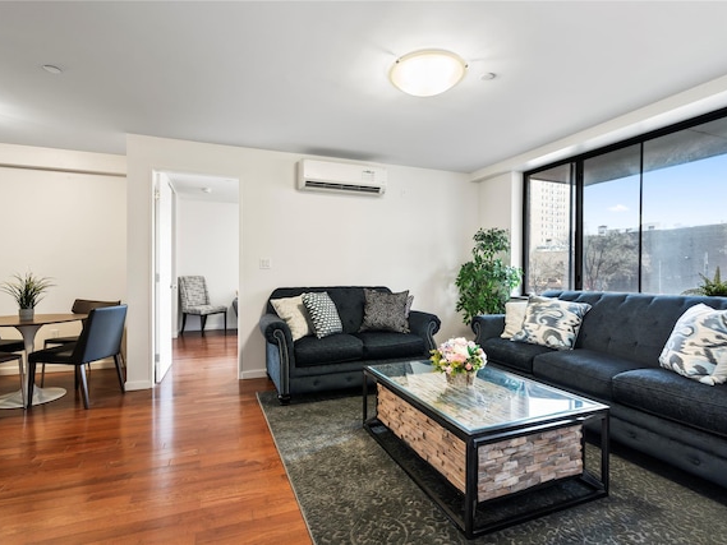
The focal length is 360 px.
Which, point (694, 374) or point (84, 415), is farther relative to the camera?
point (84, 415)

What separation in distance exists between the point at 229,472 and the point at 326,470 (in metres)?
0.55

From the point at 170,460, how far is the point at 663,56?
3872mm

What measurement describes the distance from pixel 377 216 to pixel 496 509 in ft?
10.9

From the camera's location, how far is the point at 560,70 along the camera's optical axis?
7.80 ft

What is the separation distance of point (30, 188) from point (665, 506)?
6.06 metres

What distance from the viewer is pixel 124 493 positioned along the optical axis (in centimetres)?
188

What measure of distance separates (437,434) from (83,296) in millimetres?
4451

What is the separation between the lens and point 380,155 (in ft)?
13.7

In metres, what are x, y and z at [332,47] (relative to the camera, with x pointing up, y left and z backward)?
(1.32, 0.18, -2.14)

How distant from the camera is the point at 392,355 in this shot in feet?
11.3

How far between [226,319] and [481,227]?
16.2 ft

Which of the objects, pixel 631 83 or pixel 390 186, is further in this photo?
pixel 390 186

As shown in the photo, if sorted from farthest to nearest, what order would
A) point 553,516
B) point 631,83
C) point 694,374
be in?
point 631,83
point 694,374
point 553,516

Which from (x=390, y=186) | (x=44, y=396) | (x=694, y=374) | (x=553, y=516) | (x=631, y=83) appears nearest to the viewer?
(x=553, y=516)

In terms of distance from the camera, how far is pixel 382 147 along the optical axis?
3912 millimetres

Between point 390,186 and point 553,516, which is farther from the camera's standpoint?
point 390,186

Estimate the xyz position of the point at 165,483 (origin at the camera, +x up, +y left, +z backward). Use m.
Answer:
(-1.15, 1.08, -1.98)

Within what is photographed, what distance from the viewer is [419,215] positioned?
470 centimetres

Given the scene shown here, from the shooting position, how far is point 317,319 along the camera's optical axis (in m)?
3.46

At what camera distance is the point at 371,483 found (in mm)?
1958

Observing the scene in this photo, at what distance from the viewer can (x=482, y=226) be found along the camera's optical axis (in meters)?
4.99

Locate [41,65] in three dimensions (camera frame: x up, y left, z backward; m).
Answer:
(1.33, 2.08, -2.34)
